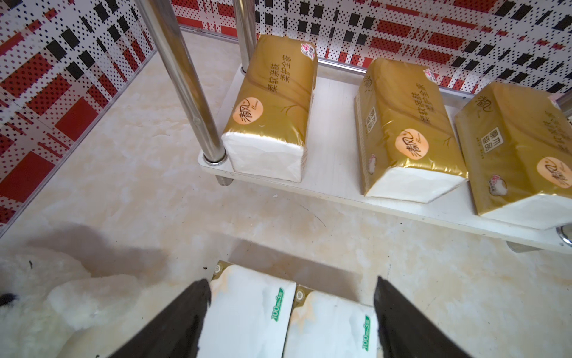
Q1. What's the z-distance of point 89,337 from the camera?
(A) 22 cm
(B) 42 cm
A1. A

Q2. Is point 452,39 in front of point 251,136, as seen from the camera?
(A) Yes
(B) No
A2. B

Q3. What is the depth value of point 165,215?
(A) 28 cm
(B) 16 cm
(C) 9 cm
(D) 5 cm
A3. A

Q4. What is the distance between the camera and point 417,110?
(A) 10 cm
(B) 21 cm
(C) 15 cm
A4. B

Q5. Of point 362,200 and point 441,89, which one is farther from the camera?
(A) point 362,200
(B) point 441,89
A5. B

